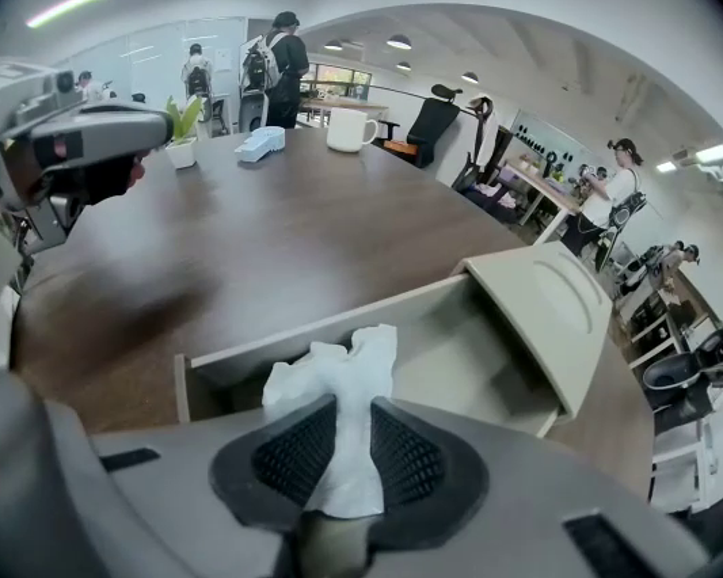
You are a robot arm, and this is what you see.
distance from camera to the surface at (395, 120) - 80.4 inches
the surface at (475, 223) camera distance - 13.1 inches
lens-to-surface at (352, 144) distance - 16.7 inches
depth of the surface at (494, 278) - 4.8 inches
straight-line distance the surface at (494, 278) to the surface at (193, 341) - 8.6 inches
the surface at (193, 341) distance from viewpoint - 4.9 inches
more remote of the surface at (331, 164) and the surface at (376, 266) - the surface at (331, 164)
